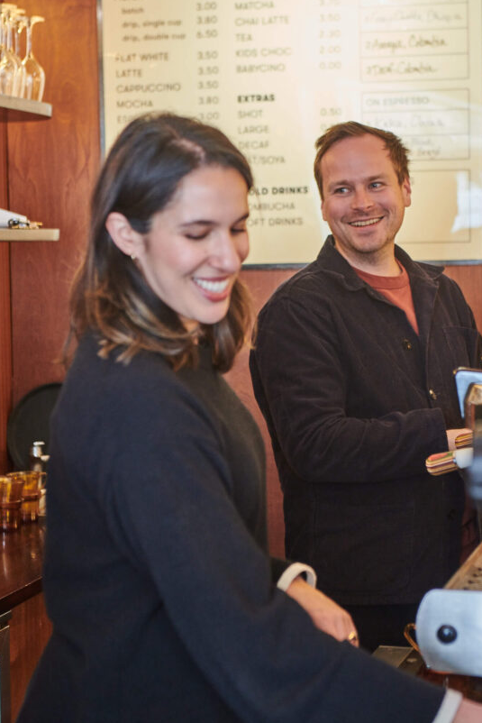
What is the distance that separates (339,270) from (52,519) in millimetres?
1216

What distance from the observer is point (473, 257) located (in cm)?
320

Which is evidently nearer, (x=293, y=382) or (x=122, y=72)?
(x=293, y=382)

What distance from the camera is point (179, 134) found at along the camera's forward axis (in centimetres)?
123

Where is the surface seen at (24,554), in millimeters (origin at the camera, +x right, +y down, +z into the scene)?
(-514, 459, 2421)

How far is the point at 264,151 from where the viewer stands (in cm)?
329

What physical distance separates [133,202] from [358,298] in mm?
1124

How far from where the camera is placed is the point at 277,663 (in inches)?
40.9

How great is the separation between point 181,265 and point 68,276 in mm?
2287

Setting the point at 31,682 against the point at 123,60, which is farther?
the point at 123,60

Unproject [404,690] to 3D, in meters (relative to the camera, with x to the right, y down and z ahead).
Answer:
(0.17, 0.34, 1.06)

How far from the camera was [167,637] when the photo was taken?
3.82ft

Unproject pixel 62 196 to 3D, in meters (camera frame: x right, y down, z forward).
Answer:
(-0.61, -0.56, 3.43)

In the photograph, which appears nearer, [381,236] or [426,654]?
[426,654]

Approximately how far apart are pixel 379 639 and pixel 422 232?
1485 millimetres

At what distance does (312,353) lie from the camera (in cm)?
215

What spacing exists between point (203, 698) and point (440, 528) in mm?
1099

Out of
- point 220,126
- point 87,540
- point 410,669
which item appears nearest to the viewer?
point 87,540

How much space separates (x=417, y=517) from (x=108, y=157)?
1204mm

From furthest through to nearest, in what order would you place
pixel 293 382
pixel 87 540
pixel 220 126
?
pixel 220 126
pixel 293 382
pixel 87 540

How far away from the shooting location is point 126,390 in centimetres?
111

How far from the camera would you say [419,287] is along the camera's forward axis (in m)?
2.38

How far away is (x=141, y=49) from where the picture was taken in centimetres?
330
